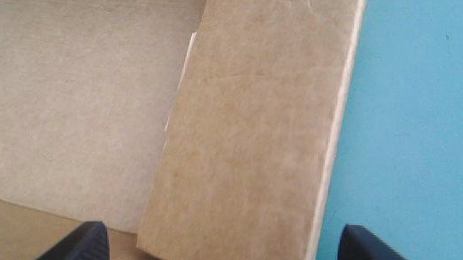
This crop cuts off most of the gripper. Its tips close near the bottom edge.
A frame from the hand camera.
Q: Is the pointing axis of your fingers within 1.7 in of the box seen at [68, 104]?
A. Yes B. No
A: B. No
Q: What's the remaining forward stroke to the box seen at [68, 104]?
A. 3.8 in B. 1.9 in C. 7.7 in D. 0.9 in
A: C. 7.7 in
